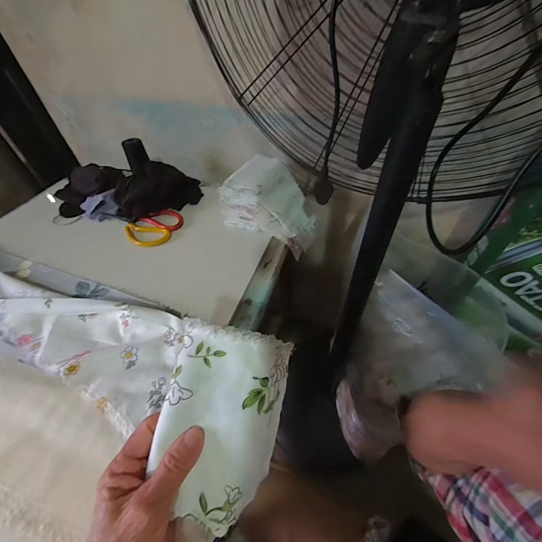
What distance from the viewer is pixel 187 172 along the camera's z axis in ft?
2.33

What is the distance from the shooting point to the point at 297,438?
81.9cm

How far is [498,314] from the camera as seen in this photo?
0.49 meters

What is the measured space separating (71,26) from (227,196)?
1.669ft

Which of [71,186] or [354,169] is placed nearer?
[354,169]

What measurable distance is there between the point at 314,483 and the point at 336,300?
1.754ft

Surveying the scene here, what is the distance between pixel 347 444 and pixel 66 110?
121.1 centimetres

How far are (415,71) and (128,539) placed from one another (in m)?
0.42

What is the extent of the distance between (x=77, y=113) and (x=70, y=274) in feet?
1.70

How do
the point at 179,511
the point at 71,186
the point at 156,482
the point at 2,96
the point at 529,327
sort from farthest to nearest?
1. the point at 2,96
2. the point at 71,186
3. the point at 529,327
4. the point at 179,511
5. the point at 156,482

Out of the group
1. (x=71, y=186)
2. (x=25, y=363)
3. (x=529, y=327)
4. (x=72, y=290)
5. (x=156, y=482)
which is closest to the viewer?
(x=156, y=482)

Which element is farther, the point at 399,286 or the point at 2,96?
the point at 2,96

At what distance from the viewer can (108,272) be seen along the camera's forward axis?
454 mm

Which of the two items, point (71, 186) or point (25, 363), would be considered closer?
point (25, 363)

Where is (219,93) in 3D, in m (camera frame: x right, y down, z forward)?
(-0.108, -0.370, 0.548)

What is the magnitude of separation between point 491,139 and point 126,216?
0.69 m

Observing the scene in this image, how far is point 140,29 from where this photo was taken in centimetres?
51.6

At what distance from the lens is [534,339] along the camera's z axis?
543 mm

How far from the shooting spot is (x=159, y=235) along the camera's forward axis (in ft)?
1.69

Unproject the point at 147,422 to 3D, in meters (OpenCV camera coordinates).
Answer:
(-0.103, 0.126, 0.218)

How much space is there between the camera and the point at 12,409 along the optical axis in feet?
0.99

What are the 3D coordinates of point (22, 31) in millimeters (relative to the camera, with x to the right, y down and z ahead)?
(-567, -548, 600)

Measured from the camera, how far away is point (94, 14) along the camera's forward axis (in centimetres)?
52.6
